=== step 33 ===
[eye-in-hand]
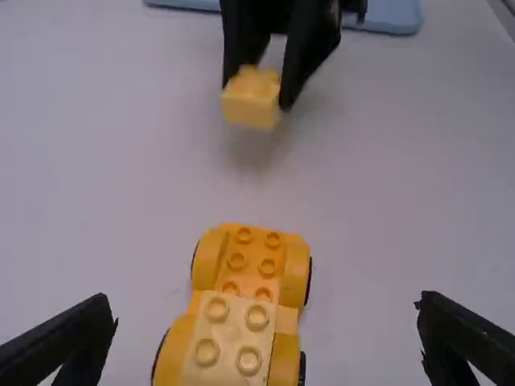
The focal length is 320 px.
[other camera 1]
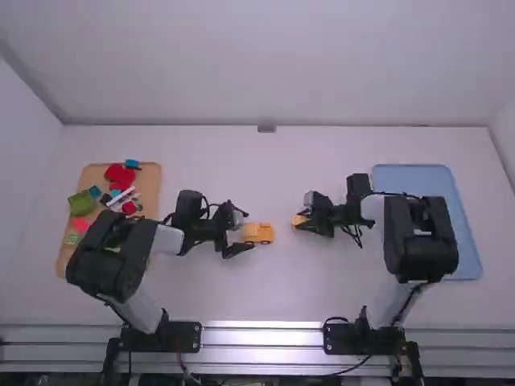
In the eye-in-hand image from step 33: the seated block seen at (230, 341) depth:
12.2 cm
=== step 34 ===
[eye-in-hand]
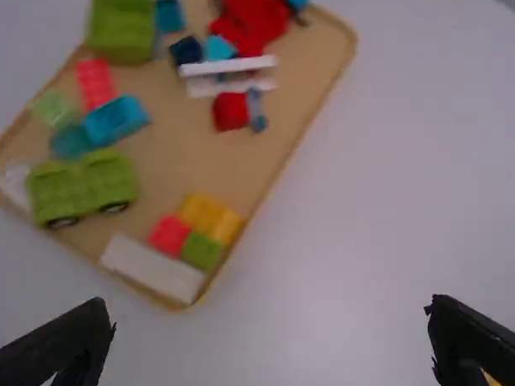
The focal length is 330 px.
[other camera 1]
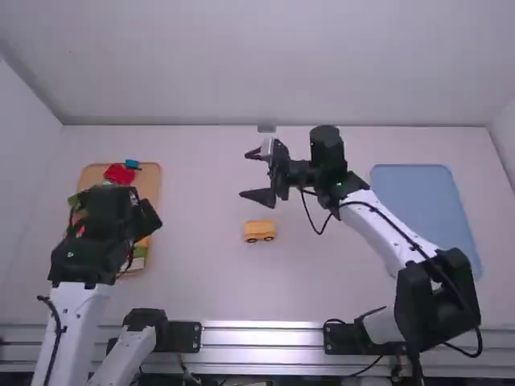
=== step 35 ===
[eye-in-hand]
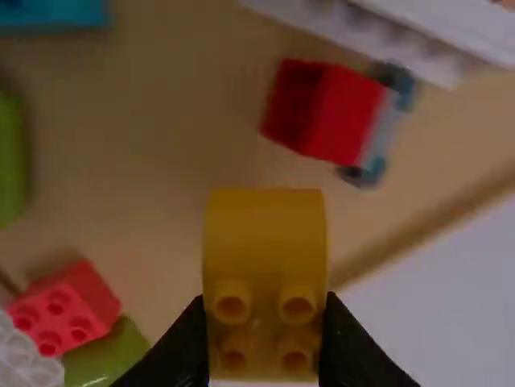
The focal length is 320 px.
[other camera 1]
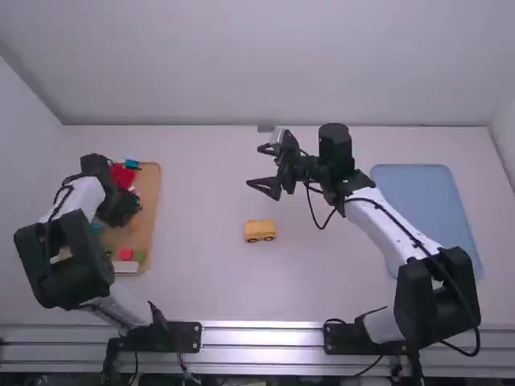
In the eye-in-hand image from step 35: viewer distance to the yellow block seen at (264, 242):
8.2 cm
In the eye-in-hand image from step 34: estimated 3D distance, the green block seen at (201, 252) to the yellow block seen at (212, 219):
3.5 cm
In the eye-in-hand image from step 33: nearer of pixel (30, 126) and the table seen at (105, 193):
The table seen at (105, 193)
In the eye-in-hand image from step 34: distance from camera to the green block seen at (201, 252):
31.5 cm
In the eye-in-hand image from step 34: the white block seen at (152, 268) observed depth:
31.9 cm
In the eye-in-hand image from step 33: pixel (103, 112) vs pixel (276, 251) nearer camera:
Pixel (276, 251)
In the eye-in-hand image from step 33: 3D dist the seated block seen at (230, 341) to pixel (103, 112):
23.7 cm
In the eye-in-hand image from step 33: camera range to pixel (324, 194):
22.3 cm
